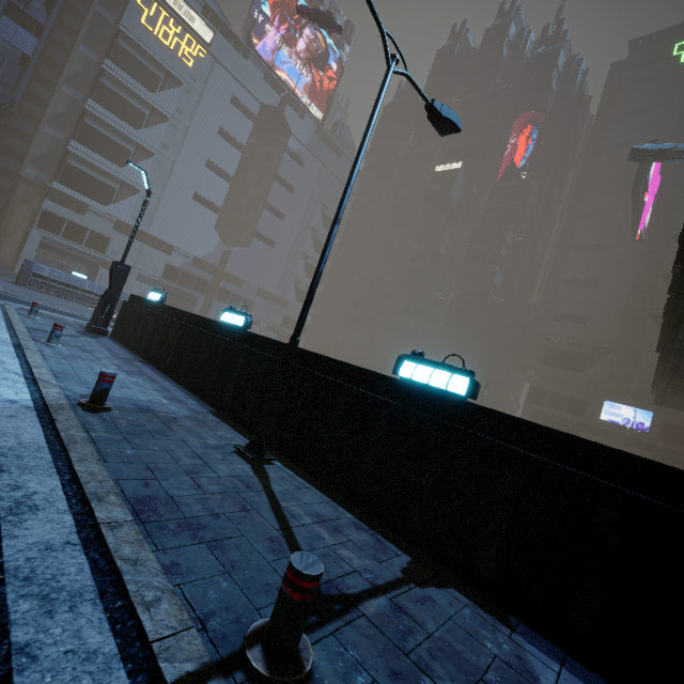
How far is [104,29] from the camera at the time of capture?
154 feet

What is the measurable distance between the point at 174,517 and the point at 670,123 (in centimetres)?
8036

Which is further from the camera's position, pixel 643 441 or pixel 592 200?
pixel 592 200

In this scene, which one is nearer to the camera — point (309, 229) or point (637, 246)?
point (637, 246)

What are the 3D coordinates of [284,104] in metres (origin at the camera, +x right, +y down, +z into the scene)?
(-11.09, -46.11, 66.31)

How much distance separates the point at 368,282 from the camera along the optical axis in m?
78.2

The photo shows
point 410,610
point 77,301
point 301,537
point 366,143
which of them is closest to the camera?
point 410,610

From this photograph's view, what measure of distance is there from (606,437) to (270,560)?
5907 cm

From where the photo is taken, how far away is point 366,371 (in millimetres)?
5805

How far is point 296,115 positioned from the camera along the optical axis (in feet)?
220

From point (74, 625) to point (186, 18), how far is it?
73.0 m

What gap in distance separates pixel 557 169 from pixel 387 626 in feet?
267

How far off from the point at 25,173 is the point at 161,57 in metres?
25.2

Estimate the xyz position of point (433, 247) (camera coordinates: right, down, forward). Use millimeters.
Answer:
(18753, -19411, 70188)

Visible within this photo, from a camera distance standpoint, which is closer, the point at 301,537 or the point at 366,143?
the point at 301,537

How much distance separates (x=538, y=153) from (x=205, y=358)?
254 ft

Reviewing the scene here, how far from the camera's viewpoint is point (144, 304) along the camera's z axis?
1335cm

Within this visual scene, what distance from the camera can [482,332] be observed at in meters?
61.7

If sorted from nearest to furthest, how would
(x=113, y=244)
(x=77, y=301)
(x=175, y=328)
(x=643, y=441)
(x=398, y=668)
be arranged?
(x=398, y=668)
(x=175, y=328)
(x=77, y=301)
(x=643, y=441)
(x=113, y=244)

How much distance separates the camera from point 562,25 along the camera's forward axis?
67750mm

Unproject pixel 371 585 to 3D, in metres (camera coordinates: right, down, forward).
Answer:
(0.28, 2.33, 3.28)

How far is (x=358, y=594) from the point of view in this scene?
307 centimetres

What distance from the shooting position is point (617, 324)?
1976 inches
